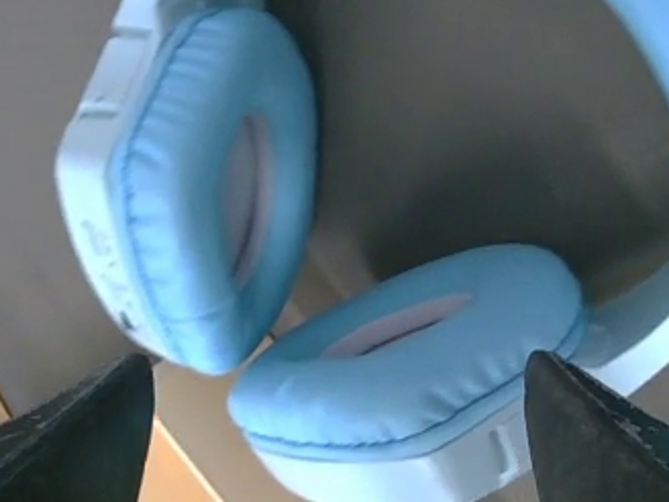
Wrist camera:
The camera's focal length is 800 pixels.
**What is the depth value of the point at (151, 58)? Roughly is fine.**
That's 22 centimetres.

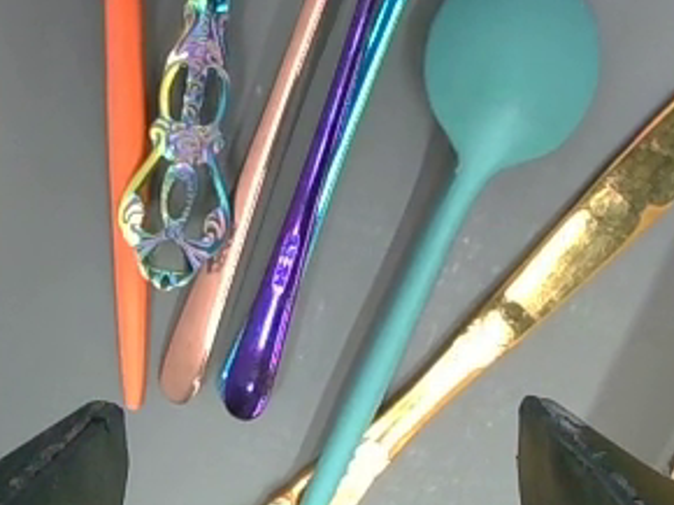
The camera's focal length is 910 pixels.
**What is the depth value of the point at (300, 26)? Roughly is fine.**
That's 20 centimetres.

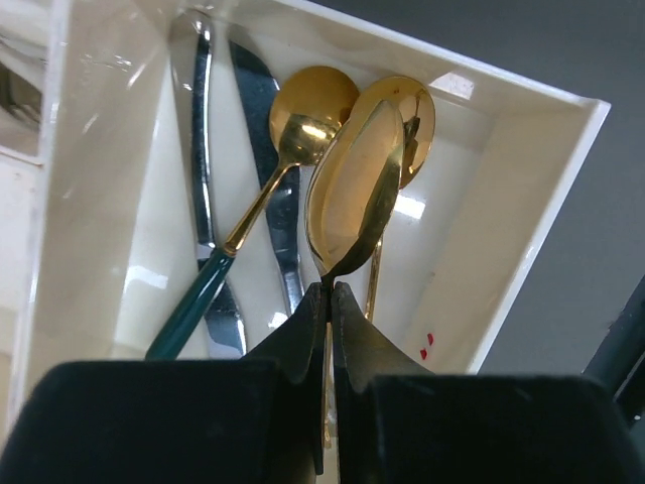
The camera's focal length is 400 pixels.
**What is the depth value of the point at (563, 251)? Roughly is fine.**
That's 20 centimetres.

